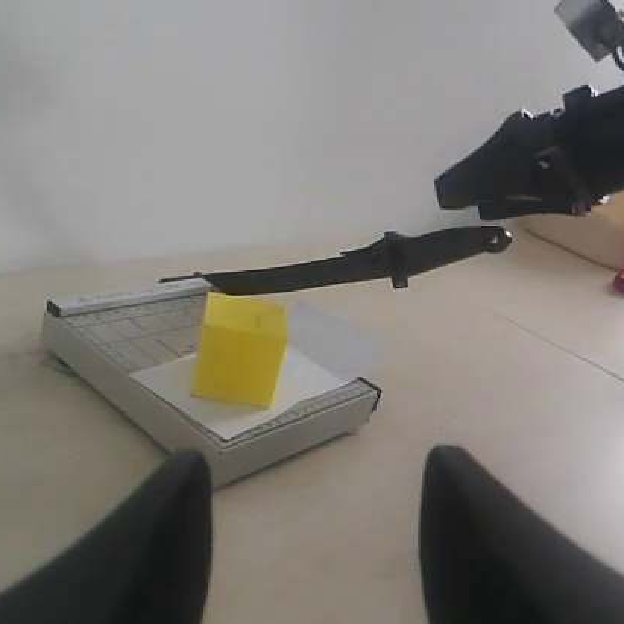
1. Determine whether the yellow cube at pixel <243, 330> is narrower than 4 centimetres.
no
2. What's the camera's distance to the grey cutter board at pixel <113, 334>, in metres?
0.590 metres
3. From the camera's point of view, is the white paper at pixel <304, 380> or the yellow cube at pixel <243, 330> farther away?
the white paper
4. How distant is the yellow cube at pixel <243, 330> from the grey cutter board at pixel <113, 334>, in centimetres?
13.4 centimetres
